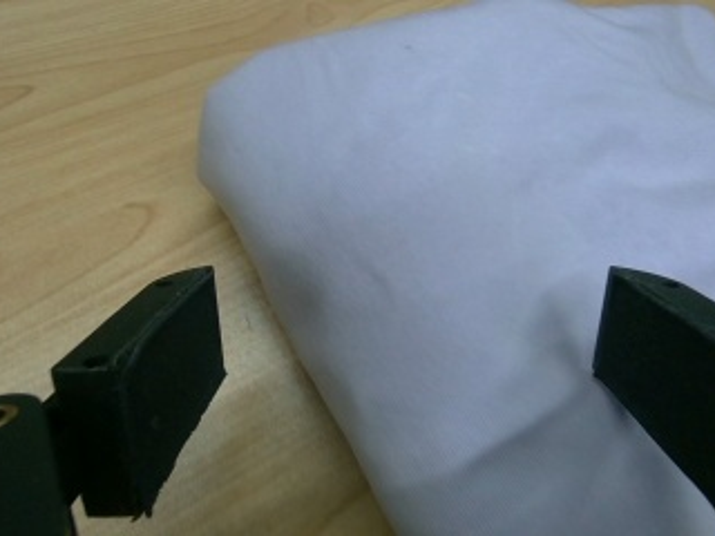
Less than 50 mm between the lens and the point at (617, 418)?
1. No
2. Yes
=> 1. No
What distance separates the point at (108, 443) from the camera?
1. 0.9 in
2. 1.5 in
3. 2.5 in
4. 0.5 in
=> 3. 2.5 in
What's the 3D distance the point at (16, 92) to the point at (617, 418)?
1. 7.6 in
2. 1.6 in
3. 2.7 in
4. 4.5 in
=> 1. 7.6 in
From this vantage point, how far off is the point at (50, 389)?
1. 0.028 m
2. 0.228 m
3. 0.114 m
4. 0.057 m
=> 3. 0.114 m
